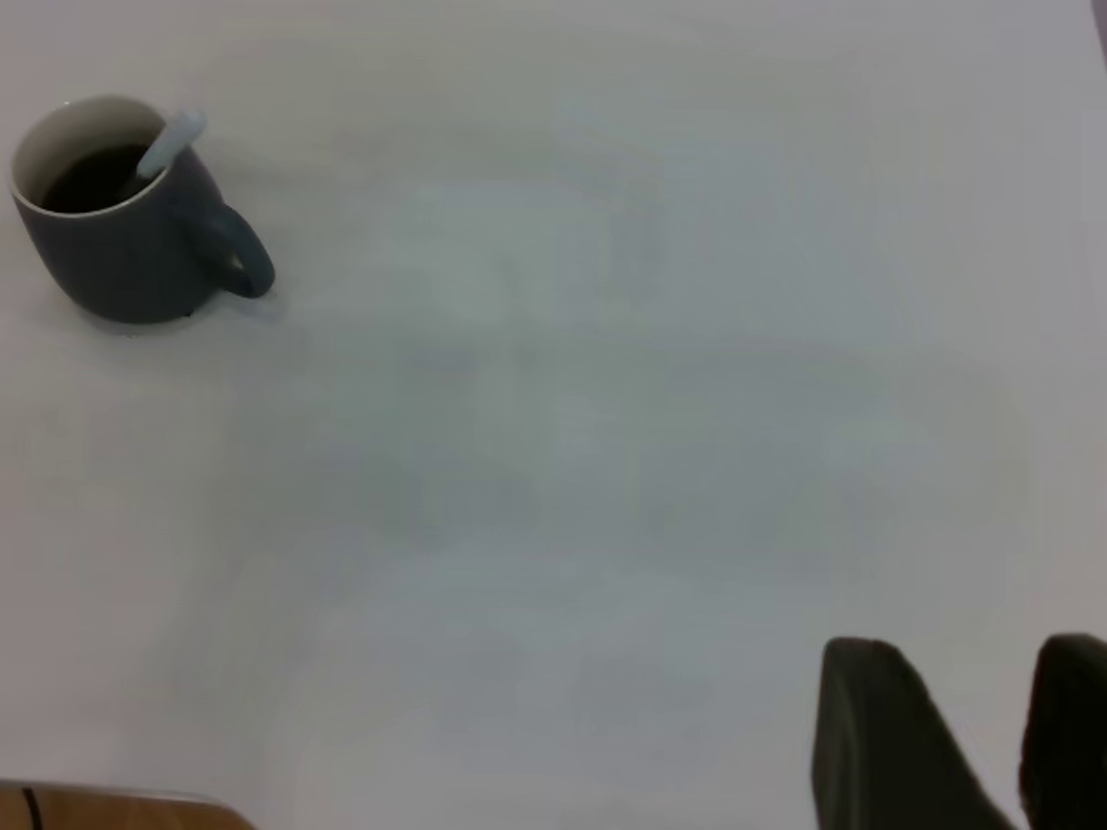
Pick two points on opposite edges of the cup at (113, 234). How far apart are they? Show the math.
Actual span ≈ 9.8 cm
Edges: (54, 279), (205, 167)
Span in the image = √((205 - 54)² + (279 - 167)²) = 188 px
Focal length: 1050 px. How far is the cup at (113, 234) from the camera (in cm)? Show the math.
Distance from the camera = focal length · actual span / span in the image = 1050 · 9.8 / 188 = 54.7 cm
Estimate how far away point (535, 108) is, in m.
0.66
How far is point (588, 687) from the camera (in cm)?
47.7
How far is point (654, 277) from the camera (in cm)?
59.2
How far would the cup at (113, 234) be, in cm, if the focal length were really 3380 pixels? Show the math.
Distance from the camera = focal length · actual span / span in the image = 3380 · 9.8 / 188 = 176.2 cm
